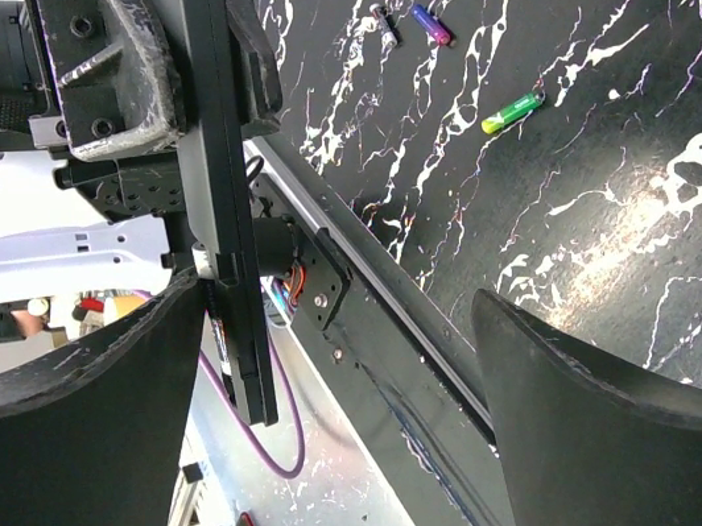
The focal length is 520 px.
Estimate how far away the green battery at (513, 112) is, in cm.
33.4
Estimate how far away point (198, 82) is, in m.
0.103
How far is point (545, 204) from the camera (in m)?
0.332
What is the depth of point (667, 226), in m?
0.277
